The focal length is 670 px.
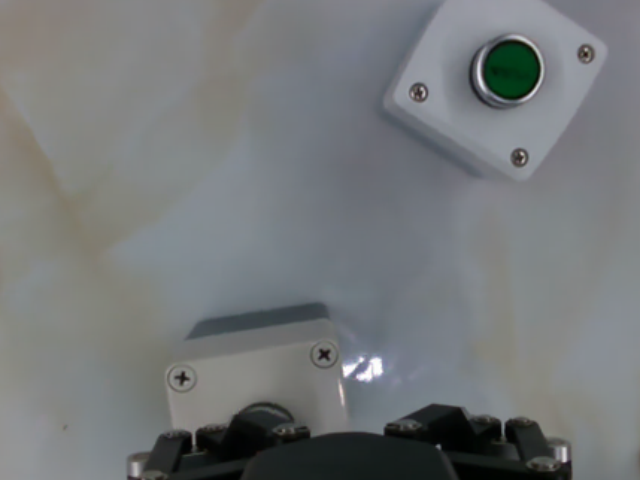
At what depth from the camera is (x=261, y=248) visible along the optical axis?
1.206 ft

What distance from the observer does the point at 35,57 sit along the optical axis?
0.353 meters

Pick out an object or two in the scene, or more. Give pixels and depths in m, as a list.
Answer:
- green button (496,70): 0.277 m

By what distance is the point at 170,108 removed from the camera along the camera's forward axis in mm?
358

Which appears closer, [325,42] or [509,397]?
[325,42]

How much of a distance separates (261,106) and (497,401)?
0.695 feet

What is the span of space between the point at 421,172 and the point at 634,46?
135mm

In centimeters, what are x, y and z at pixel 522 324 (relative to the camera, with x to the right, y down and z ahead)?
(11.5, 4.8, 37.7)

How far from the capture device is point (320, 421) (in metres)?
0.292

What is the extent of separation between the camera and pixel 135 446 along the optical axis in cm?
37.6

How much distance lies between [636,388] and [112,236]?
30.7cm

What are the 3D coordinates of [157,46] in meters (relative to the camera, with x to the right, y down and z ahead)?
(-0.084, -0.100, 0.355)

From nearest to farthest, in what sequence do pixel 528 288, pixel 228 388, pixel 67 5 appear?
pixel 228 388
pixel 67 5
pixel 528 288

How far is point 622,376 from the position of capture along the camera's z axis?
1.256 ft

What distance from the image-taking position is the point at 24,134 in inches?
14.06

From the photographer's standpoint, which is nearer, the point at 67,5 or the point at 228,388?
the point at 228,388

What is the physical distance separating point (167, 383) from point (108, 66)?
0.559ft

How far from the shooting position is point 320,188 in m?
0.365
